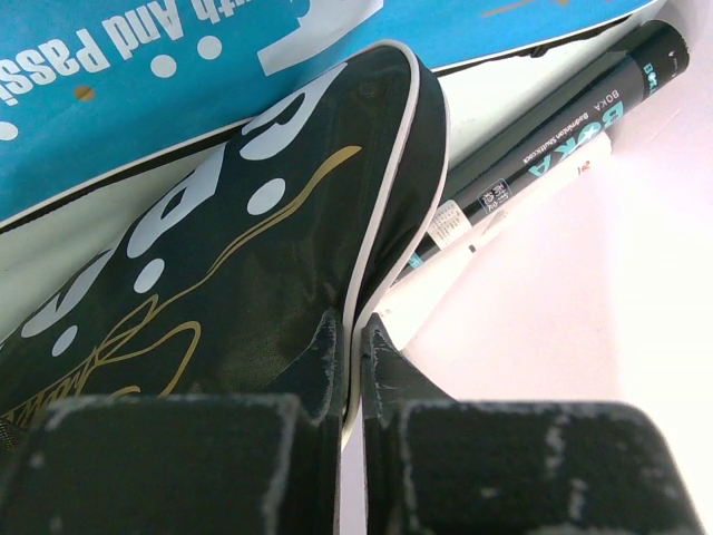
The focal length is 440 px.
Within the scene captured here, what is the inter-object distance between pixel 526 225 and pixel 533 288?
10.6 centimetres

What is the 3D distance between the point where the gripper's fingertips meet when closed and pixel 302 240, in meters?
0.042

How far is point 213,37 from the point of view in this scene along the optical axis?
214mm

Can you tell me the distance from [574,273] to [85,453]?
2.306 feet

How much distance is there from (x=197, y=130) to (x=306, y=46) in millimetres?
83

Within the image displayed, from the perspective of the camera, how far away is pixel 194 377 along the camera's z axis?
179mm

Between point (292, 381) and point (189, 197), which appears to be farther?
point (189, 197)

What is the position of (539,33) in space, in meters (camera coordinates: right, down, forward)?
(0.148, -0.196, 0.357)

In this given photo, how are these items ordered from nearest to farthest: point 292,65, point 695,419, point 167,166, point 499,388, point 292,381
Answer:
point 292,381 → point 292,65 → point 167,166 → point 695,419 → point 499,388

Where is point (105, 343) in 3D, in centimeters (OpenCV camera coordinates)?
(-14.4, 4.1, 24.4)

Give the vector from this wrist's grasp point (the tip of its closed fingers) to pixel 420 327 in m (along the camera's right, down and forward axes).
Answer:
(0.143, 0.115, 0.875)

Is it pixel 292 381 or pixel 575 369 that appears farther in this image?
pixel 575 369

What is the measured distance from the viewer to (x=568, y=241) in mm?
639

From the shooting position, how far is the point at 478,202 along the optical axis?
18.86 inches

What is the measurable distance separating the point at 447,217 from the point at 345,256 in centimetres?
35.1

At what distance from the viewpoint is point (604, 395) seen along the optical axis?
66.1cm

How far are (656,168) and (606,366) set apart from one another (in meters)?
0.294

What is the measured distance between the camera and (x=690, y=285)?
519 millimetres

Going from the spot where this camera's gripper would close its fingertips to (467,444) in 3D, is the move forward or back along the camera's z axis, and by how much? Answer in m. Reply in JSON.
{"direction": "back", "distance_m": 0.117}

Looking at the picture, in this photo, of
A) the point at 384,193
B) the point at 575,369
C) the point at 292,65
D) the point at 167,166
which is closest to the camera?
the point at 384,193

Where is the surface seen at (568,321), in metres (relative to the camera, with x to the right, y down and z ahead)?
(0.326, 0.080, 0.678)

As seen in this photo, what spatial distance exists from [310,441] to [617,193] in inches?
24.76

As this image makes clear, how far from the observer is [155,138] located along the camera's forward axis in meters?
0.253

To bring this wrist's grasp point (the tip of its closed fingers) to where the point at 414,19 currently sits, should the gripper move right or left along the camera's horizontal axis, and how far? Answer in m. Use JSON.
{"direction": "right", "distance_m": 0.038}

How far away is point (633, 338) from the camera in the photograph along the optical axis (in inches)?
23.48

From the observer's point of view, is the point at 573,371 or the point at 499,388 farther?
the point at 499,388

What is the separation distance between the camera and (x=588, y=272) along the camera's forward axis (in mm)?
625
